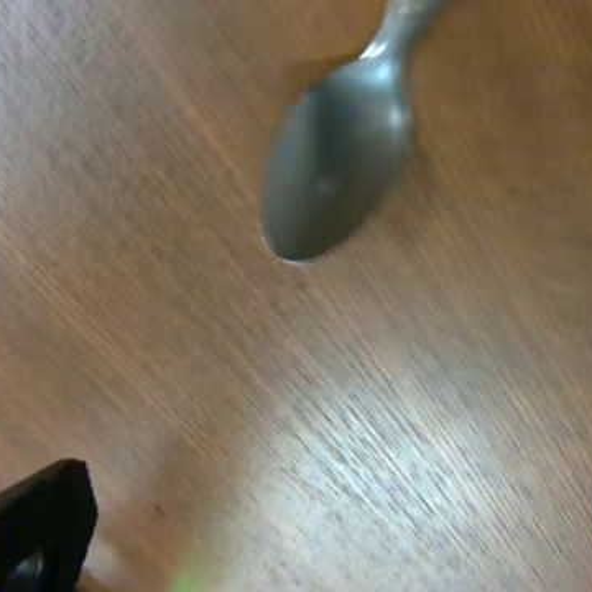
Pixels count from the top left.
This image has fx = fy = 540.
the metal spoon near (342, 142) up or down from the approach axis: up
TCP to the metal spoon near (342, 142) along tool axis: 2 in
